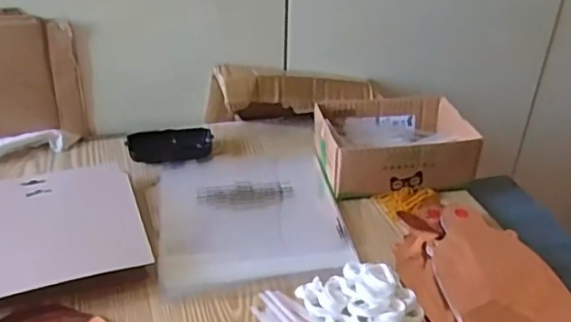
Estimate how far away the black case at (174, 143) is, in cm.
76.7
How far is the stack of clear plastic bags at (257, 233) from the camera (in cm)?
67.3
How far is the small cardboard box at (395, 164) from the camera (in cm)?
73.7
